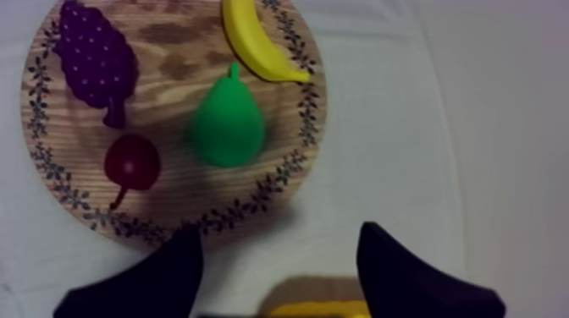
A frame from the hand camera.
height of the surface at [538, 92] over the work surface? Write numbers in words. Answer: fourteen centimetres
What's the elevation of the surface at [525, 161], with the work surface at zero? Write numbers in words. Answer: eleven centimetres
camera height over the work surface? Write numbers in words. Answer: thirty centimetres
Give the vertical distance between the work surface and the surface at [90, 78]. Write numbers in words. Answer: five centimetres
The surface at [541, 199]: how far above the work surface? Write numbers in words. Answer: twelve centimetres
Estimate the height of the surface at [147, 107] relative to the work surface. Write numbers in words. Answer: zero centimetres
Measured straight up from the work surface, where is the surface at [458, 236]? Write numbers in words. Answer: zero centimetres
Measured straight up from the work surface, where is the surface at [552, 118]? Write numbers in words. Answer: fifteen centimetres
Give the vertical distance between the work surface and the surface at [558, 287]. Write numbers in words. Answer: fifteen centimetres
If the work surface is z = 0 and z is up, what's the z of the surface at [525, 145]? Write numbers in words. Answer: eleven centimetres
